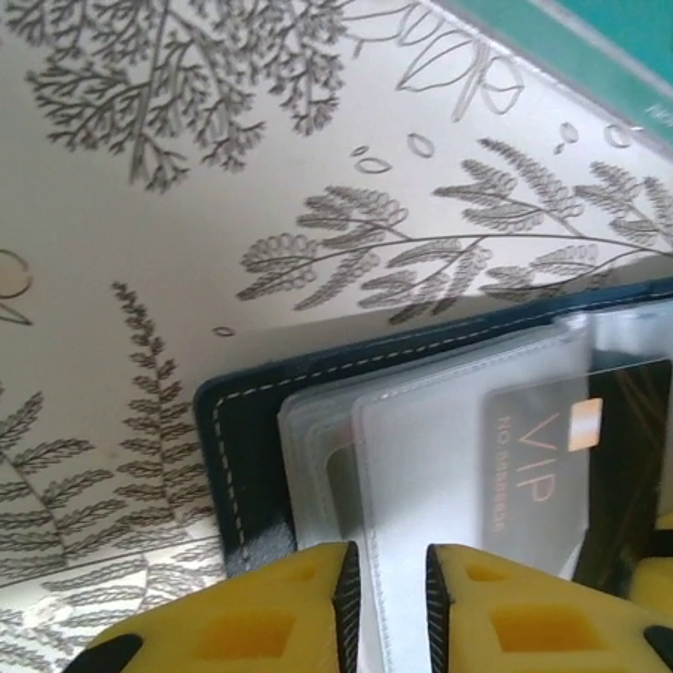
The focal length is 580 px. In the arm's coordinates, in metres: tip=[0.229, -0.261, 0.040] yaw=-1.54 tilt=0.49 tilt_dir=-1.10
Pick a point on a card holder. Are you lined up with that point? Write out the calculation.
Card holder: pixel (236, 431)
Spot straight below the gripper: (355, 524)
Gap right in the image ~ -0.019 m
Gap up in the image ~ 0.020 m
Image right, in the arm's axes = (cos(yaw), sin(yaw)) = (cos(-1.54), sin(-1.54)) = (0.031, -1.000)
Image up, in the arm's axes = (-sin(yaw), cos(yaw)) = (1.000, 0.031)
Move = gap right * image right + gap up * image up = -0.019 * (0.031, -1.000) + 0.020 * (1.000, 0.031) = (0.019, 0.020) m
Goal = tip + move = (0.229, -0.261) + (0.019, 0.020) = (0.248, -0.241) m
Length of the move = sqrt(0.019**2 + 0.020**2) = 0.028 m
Lined up (within 0.02 m)? 0.028 >= 0.02, so no
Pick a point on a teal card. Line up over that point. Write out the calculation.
Teal card: pixel (645, 60)
Spot straight below the gripper: (355, 524)
Gap right in the image ~ 0.059 m
Gap up in the image ~ 0.082 m
Image right, in the arm's axes = (cos(yaw), sin(yaw)) = (cos(-1.54), sin(-1.54)) = (0.031, -1.000)
Image up, in the arm's axes = (-sin(yaw), cos(yaw)) = (1.000, 0.031)
Move = gap right * image right + gap up * image up = 0.059 * (0.031, -1.000) + 0.082 * (1.000, 0.031) = (0.084, -0.056) m
Goal = tip + move = (0.229, -0.261) + (0.084, -0.056) = (0.313, -0.317) m
Length of the move = sqrt(0.084**2 + (-0.056)**2) = 0.101 m
Lined up before moving (within 0.02 m)? 0.101 >= 0.02, so no
